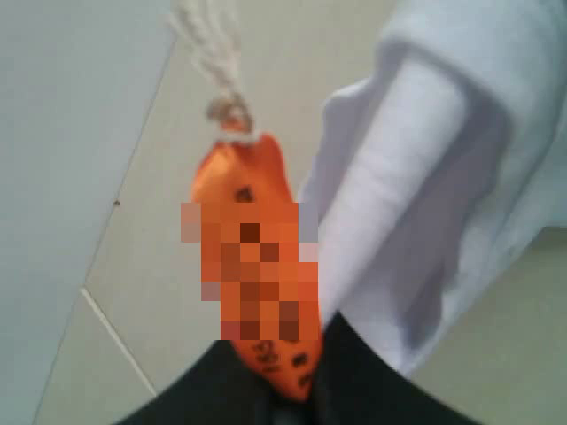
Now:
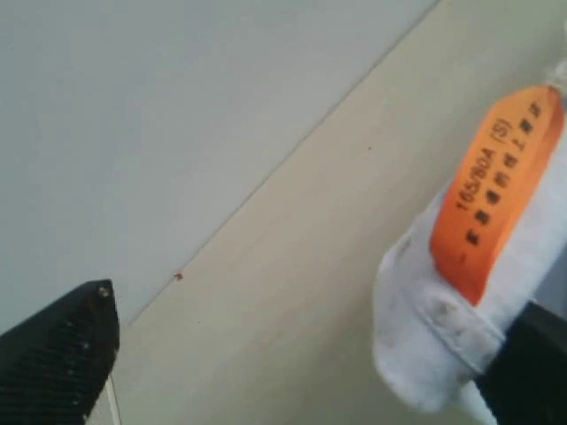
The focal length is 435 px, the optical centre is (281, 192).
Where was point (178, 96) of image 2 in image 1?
[46, 45]
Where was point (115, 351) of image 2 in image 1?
on the gripper
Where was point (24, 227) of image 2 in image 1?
out of view
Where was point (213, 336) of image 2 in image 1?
[159, 228]
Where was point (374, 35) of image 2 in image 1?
out of view
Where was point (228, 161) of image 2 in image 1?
[115, 89]
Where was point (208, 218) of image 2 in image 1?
[122, 143]
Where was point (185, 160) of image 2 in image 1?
[78, 99]
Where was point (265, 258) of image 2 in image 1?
[174, 155]
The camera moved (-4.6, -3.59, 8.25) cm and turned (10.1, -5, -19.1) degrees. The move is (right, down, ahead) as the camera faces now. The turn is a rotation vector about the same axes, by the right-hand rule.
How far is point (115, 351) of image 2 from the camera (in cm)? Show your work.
Match in image 1: it moves with the camera, so can't triangulate
Estimated depth ≈ 11.9 cm
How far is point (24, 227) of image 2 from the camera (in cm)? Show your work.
Match in image 1: out of view, so can't triangulate
Estimated depth ≈ 31.6 cm
